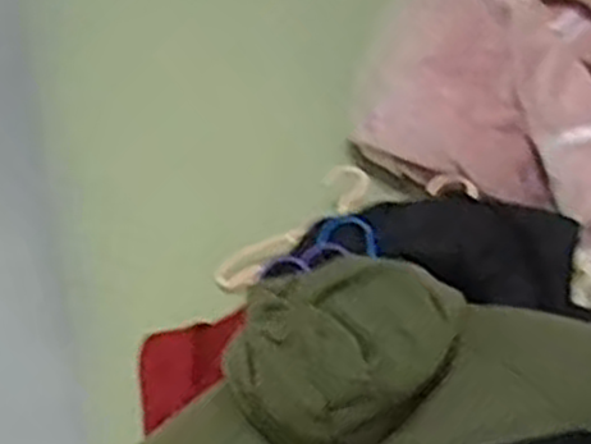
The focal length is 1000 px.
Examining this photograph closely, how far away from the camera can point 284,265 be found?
97.8 cm

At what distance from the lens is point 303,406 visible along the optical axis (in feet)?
2.607

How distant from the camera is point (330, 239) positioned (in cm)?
98.1

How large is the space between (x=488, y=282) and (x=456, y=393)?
0.115m

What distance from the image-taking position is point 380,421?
0.800m

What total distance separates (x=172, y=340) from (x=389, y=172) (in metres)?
0.329

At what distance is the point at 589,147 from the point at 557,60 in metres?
0.122

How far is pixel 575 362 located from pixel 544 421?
0.210 ft

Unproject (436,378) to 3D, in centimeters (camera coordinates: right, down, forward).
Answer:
(11.7, 13.0, 82.4)

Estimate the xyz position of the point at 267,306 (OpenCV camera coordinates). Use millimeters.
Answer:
(-23, 72, 842)

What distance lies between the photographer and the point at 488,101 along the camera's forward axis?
1.106 meters

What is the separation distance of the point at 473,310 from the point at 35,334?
1.861 m

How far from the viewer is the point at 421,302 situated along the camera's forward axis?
870 millimetres

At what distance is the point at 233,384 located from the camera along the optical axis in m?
0.824

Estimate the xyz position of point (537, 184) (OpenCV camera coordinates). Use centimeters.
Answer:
(26.1, -3.9, 108.1)

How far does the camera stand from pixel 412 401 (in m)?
0.809

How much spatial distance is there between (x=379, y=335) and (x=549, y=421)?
0.518ft

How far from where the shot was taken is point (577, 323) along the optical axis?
869 mm
